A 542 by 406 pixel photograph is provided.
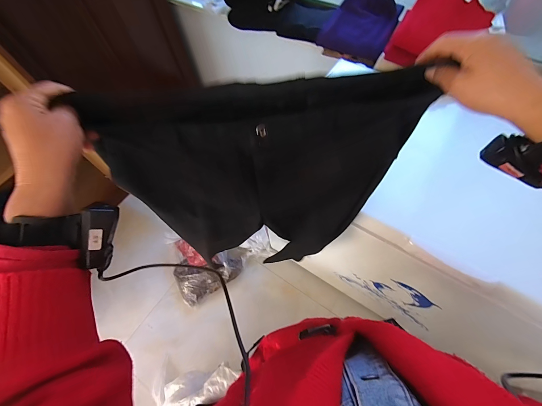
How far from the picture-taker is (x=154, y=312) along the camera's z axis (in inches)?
52.88

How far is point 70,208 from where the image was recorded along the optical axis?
0.285 meters

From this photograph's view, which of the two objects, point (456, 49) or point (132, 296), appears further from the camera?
point (132, 296)

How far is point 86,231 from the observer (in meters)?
0.279

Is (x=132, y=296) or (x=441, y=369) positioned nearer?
(x=441, y=369)

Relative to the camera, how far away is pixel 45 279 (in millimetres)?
248

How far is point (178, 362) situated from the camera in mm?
1274

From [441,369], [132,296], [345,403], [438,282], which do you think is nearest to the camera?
[441,369]

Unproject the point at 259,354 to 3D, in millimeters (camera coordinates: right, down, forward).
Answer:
(-21, 285, 495)

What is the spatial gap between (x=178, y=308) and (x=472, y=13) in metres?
1.617

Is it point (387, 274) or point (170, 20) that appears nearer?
point (387, 274)

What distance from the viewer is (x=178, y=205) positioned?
1.673ft

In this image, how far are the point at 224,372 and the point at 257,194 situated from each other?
0.699 metres

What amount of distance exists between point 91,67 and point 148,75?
0.965ft

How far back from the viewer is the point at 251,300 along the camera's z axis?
1.457 meters

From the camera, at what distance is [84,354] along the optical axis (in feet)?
0.903

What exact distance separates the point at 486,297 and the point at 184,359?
49.37 inches

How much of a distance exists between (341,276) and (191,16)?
1.436 metres

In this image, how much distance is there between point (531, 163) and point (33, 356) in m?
0.520

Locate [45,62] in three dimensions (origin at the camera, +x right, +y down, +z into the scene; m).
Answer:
(-0.875, -0.544, 1.020)

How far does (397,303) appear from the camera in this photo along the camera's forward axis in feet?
3.294

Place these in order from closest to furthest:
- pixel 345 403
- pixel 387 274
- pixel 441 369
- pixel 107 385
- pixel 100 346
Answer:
pixel 441 369 → pixel 345 403 → pixel 107 385 → pixel 100 346 → pixel 387 274

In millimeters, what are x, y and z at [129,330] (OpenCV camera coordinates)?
(-742, 670, 1379)
